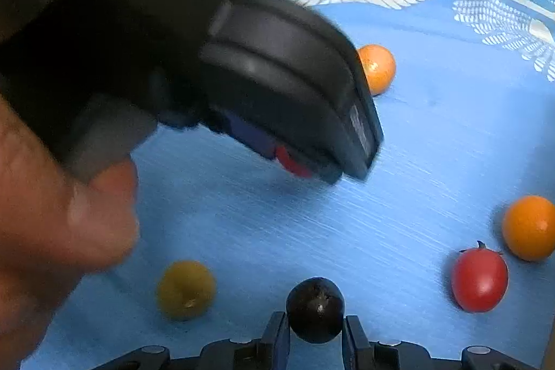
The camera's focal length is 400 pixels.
Operator: What's the actual width across the dark round fruit @ x=316, y=308? Use a full sentence.
Robot: The dark round fruit @ x=316, y=308 is approximately 2.1 cm in width.
Operator: What's the camera depth reading for the yellow-green fruit @ x=186, y=290? Use a full sentence.
Robot: The yellow-green fruit @ x=186, y=290 lies at roughly 17.8 cm from the camera.
Operator: If I'm looking through this camera, how far away is the dark round fruit @ x=316, y=308? Use a full sentence.
Robot: From the lens, the dark round fruit @ x=316, y=308 is about 13.8 cm away.
